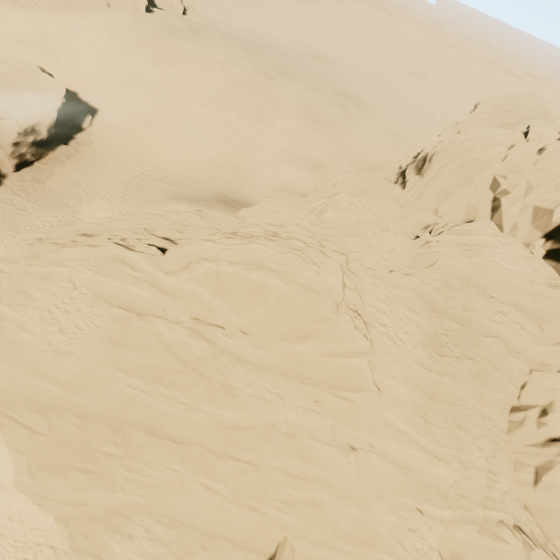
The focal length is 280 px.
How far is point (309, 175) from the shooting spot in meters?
38.4

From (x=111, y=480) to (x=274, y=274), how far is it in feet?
39.4

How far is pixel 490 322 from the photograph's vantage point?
14.9 m

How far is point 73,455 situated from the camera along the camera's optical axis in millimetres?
12250

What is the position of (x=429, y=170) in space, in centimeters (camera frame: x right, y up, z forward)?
(1236, 910, 2320)

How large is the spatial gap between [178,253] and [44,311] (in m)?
6.40

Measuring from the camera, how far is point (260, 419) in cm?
1152

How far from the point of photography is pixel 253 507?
1256cm

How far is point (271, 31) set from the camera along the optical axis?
3120 inches

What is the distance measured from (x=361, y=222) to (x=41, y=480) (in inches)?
841

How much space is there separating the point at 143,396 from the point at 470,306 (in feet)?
56.1

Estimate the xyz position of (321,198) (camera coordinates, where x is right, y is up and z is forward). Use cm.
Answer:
(343, 674, 2308)

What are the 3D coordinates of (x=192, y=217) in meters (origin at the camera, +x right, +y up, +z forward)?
(-6.26, 4.50, 20.14)

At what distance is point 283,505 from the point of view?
10844mm

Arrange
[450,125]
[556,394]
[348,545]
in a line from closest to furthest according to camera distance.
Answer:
1. [348,545]
2. [556,394]
3. [450,125]

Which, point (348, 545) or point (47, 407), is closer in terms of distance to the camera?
point (348, 545)

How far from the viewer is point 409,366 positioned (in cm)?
1270

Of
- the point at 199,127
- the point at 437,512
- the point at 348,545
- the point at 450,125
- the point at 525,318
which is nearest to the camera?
the point at 348,545

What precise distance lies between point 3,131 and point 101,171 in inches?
298

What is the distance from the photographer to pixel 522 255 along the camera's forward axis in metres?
17.3

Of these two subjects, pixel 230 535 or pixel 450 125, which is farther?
pixel 450 125

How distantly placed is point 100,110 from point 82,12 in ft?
57.9
